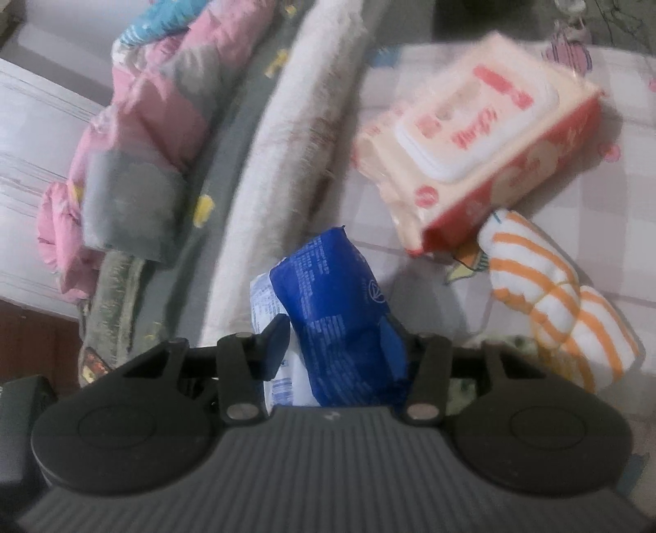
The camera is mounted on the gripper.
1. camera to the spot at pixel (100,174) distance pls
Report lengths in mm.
Roughly 364 mm.
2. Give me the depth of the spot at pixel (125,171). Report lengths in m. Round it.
The spot at pixel (125,171) sits about 0.38 m away.
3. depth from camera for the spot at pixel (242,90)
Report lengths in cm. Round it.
About 48 cm from the camera.
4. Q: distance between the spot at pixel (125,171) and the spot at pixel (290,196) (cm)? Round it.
I'd say 31 cm.
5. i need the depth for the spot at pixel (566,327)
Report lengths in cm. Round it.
I'd estimate 12 cm.
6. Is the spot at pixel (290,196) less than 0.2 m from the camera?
No.
